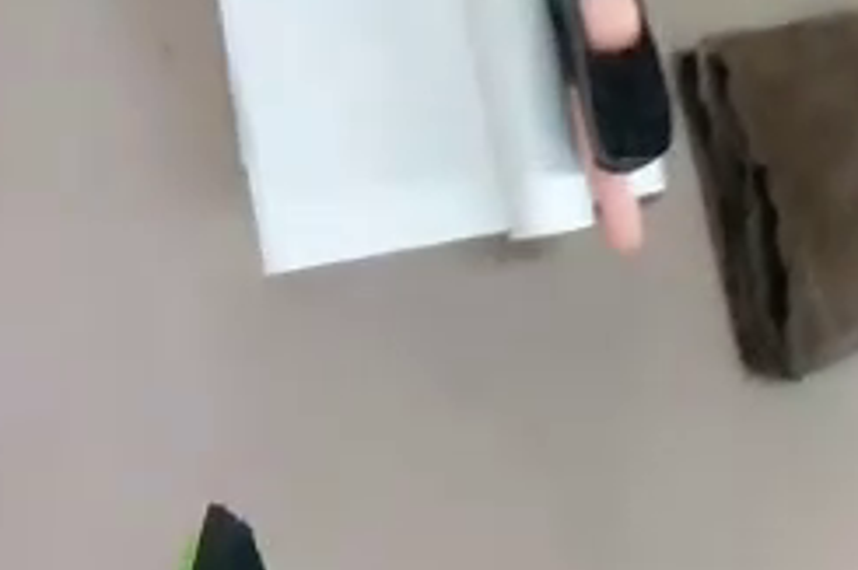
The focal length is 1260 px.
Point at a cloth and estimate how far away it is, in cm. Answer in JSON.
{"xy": [824, 239], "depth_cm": 60.2}
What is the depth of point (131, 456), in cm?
36.8
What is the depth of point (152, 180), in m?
0.386
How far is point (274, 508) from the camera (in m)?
0.400
